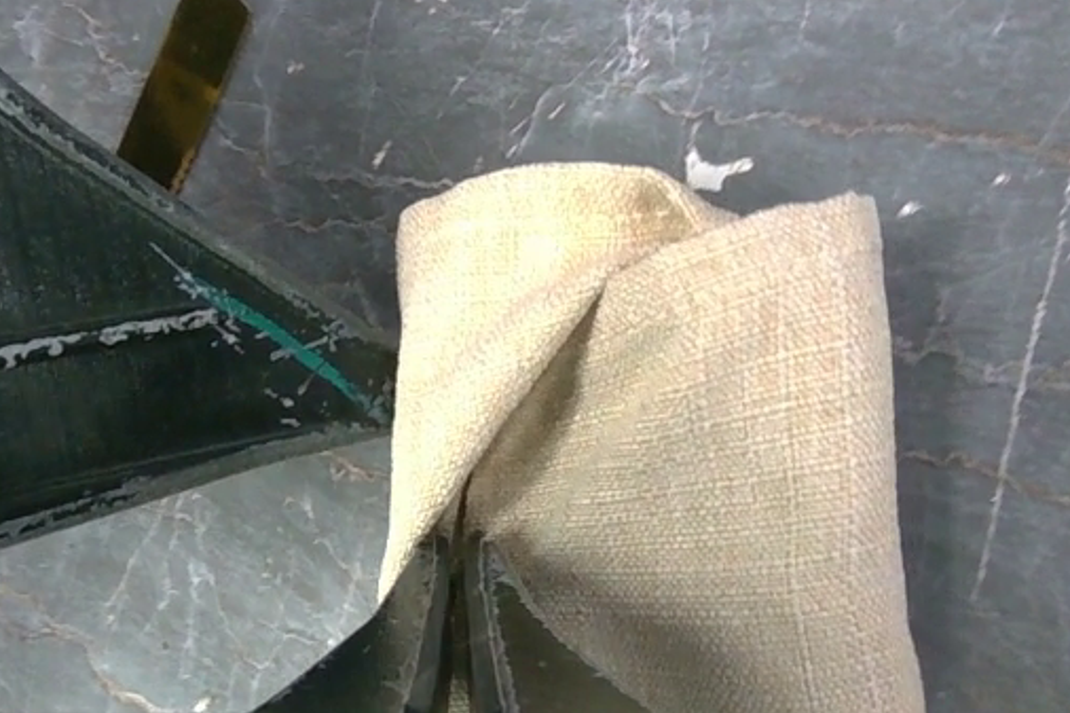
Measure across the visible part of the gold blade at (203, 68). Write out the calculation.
Physical size ≈ 1.7 cm
Endpoints: (160, 50), (230, 79)
Size in pixels = √((230 - 160)² + (79 - 50)²) = 76 px
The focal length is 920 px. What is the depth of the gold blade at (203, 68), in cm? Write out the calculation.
Depth = focal length × physical size / size in pixels = 920 × 1.7 / 76 = 20.6 cm
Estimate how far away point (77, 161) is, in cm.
12.0
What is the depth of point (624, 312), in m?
0.14
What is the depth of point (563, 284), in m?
0.14
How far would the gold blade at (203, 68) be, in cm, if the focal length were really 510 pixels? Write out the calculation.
Depth = focal length × physical size / size in pixels = 510 × 1.7 / 76 = 11.4 cm
